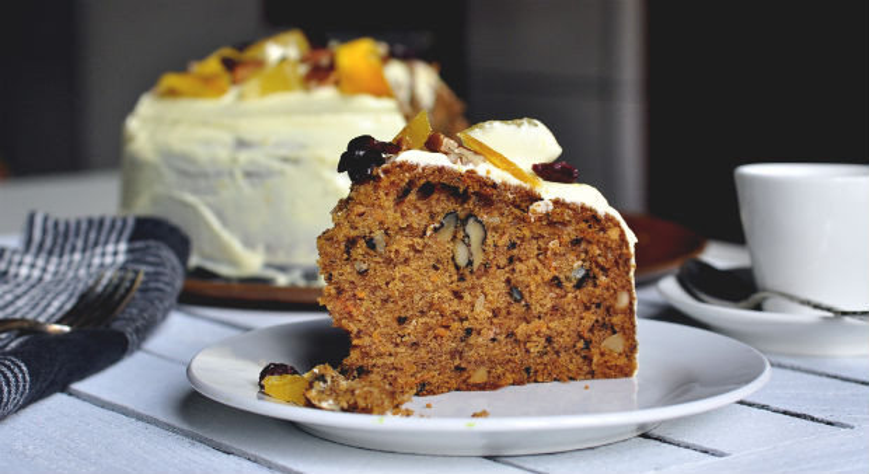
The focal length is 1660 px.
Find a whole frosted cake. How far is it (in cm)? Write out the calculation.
Position in the image: (265, 145)
Edge pixels: (128, 212), (428, 63)
Apparent size = sqrt((428 - 128)^2 + (212 - 63)^2) = 335 px
Physical size: about 14.7 cm
Depth = focal length * physical size / apparent size = 1660 * 14.7 / 335 = 72.8 cm
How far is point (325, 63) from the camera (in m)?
0.749
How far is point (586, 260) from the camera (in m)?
0.540
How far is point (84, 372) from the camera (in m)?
0.555
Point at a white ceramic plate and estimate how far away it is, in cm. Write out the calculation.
Position in the image: (512, 411)
Edge pixels: (188, 377), (760, 386)
Apparent size = sqrt((760 - 188)^2 + (386 - 377)^2) = 572 px
Physical size: about 17.3 cm
Depth = focal length * physical size / apparent size = 1660 * 17.3 / 572 = 50.2 cm
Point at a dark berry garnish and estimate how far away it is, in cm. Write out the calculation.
Position in the image: (365, 156)
Edge pixels: (338, 171), (394, 143)
Apparent size = sqrt((394 - 338)^2 + (171 - 143)^2) = 63 px
Physical size: about 2.0 cm
Depth = focal length * physical size / apparent size = 1660 * 2.0 / 63 = 52.7 cm
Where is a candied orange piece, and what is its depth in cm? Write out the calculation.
Position in the image: (498, 159)
Edge pixels: (457, 133), (538, 184)
Apparent size = sqrt((538 - 457)^2 + (184 - 133)^2) = 96 px
Physical size: about 3.1 cm
Depth = focal length * physical size / apparent size = 1660 * 3.1 / 96 = 53.6 cm
